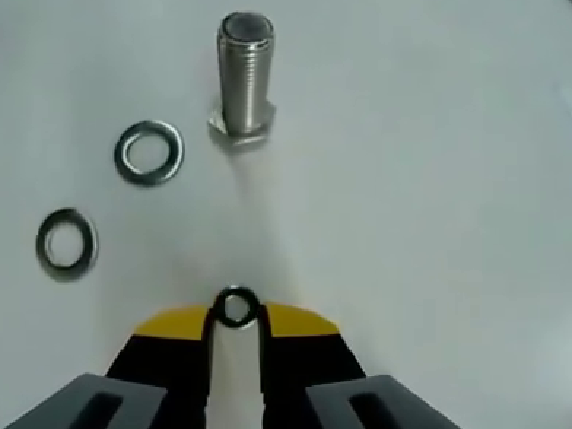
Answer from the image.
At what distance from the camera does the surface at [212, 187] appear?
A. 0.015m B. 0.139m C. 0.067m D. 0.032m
B
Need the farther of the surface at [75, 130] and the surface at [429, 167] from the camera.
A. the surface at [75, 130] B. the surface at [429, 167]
B
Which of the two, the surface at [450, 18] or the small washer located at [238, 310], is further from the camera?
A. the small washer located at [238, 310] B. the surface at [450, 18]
B
